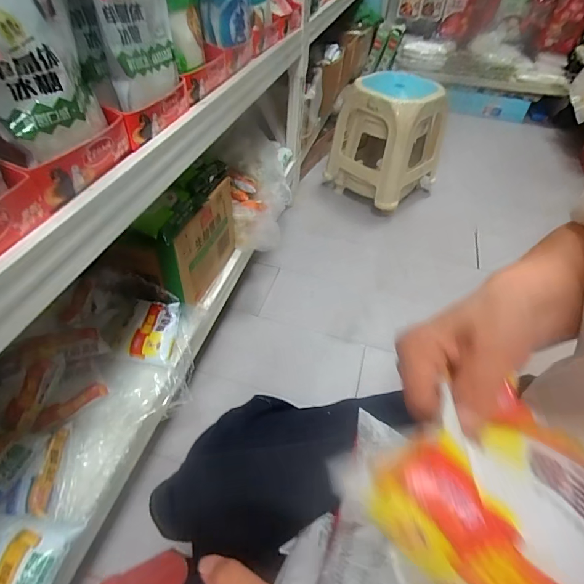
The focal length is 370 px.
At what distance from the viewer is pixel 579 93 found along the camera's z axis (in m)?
1.733

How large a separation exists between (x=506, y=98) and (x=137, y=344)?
2.492 meters

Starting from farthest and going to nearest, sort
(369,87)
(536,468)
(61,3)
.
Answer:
(369,87), (61,3), (536,468)

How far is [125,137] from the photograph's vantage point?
44.2 centimetres

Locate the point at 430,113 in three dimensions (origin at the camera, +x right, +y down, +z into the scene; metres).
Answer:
(0.454, -0.586, 1.207)

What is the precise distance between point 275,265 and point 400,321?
0.410 metres

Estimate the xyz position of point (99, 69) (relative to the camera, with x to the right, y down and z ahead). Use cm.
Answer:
(-22.7, -26.3, 43.4)

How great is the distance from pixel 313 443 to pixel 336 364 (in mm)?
678

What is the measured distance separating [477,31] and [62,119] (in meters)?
2.481

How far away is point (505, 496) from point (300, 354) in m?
0.830

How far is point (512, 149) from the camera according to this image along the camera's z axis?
2150 millimetres

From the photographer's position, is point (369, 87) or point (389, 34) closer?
point (369, 87)

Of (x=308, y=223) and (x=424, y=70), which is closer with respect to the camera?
(x=308, y=223)

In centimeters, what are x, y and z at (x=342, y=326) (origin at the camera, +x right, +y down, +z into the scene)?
(14.3, 9.8, 103.4)

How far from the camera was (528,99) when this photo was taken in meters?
2.139

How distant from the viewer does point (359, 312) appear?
1077mm

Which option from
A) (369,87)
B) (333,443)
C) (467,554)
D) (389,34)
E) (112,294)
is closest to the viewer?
(467,554)

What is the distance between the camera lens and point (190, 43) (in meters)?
0.559

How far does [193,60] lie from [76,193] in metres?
0.319

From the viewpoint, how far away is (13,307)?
13.78 inches

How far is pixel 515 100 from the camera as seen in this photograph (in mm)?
2159

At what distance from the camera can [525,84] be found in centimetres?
212.6

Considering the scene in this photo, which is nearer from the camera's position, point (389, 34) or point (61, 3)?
point (61, 3)
